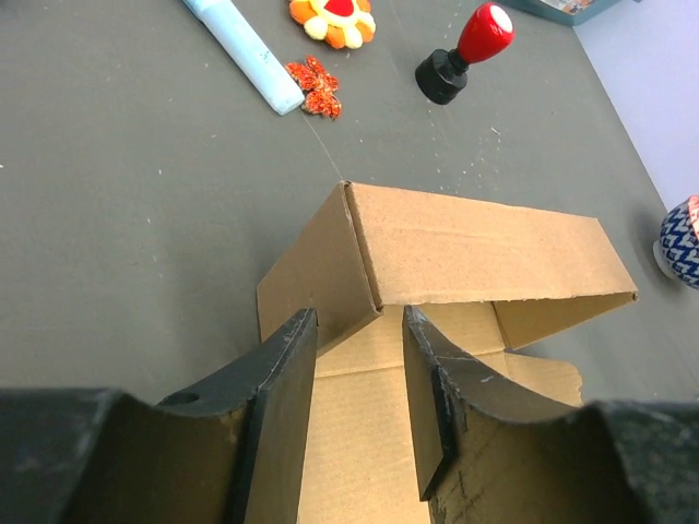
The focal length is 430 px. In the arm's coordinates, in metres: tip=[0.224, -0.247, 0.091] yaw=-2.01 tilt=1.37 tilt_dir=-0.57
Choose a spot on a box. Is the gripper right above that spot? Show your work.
Box: at (504, 277)
Going straight down, the gripper lands at: (357, 317)
Error right in the image ≈ 0.059 m
Error up in the image ≈ 0.022 m
Image right, in the arm's axes = (cos(yaw), sin(yaw)) = (cos(-2.01), sin(-2.01)) = (-0.425, -0.905)
Image up, in the arm's axes = (-sin(yaw), cos(yaw)) = (0.905, -0.425)
Move = error right × image right + error up × image up = 0.059 × (-0.425, -0.905) + 0.022 × (0.905, -0.425) = (-0.005, -0.063) m
Target = tip + move = (0.224, -0.247) + (-0.005, -0.063) = (0.219, -0.310) m
Length of the move = √((-0.005)² + (-0.063)²) = 0.063 m
Lined up (within 0.02 m)? 0.063 ≥ 0.02, so no
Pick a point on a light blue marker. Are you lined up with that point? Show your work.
Light blue marker: at (220, 15)
Going straight down, the gripper lands at: (357, 317)
Error right in the image ≈ -0.061 m
Error up in the image ≈ 0.190 m
Image right, in the arm's axes = (cos(yaw), sin(yaw)) = (cos(-2.01), sin(-2.01)) = (-0.425, -0.905)
Image up, in the arm's axes = (-sin(yaw), cos(yaw)) = (0.905, -0.425)
Move = error right × image right + error up × image up = -0.061 × (-0.425, -0.905) + 0.190 × (0.905, -0.425) = (0.198, -0.026) m
Target = tip + move = (0.224, -0.247) + (0.198, -0.026) = (0.422, -0.273) m
Length of the move = √(0.198² + (-0.026)²) = 0.200 m
Lined up (within 0.02 m)? 0.200 ≥ 0.02, so no
